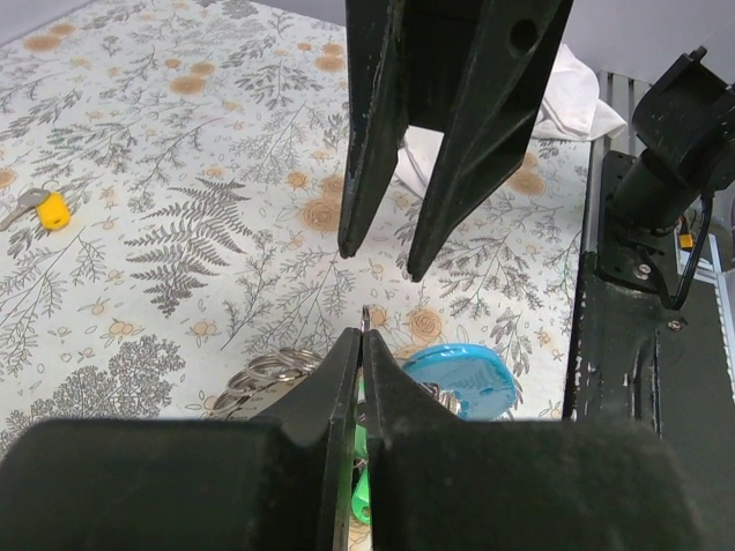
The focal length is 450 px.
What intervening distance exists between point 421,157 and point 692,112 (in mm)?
230

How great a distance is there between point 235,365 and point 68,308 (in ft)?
0.44

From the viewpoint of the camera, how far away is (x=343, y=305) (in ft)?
1.17

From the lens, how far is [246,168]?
44.7 cm

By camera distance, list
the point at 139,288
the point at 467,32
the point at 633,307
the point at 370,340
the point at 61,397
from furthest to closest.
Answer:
the point at 633,307 > the point at 139,288 > the point at 61,397 > the point at 467,32 > the point at 370,340

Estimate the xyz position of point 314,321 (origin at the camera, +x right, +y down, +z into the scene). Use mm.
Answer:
(-40, 36, 346)

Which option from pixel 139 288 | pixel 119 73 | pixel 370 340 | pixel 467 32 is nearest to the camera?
pixel 370 340

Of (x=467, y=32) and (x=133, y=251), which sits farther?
(x=133, y=251)

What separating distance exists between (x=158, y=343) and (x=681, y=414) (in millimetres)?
383

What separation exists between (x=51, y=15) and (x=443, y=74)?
673mm

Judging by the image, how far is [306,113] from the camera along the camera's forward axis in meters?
0.51

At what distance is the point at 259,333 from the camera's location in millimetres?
336

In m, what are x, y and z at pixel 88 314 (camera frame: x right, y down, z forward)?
(-0.207, 0.029, 0.331)

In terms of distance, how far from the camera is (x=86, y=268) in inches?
14.02

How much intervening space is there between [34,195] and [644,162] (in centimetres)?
54.4

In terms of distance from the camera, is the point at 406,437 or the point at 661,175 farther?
the point at 661,175

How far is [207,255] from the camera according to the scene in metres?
0.38

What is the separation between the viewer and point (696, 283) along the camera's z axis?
401mm

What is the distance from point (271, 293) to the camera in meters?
0.36

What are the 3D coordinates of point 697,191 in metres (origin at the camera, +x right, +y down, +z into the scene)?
(0.279, -0.072, 0.375)

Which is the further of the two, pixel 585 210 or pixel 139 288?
pixel 585 210

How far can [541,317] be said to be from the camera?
0.37 metres

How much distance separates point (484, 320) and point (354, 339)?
25.0 cm
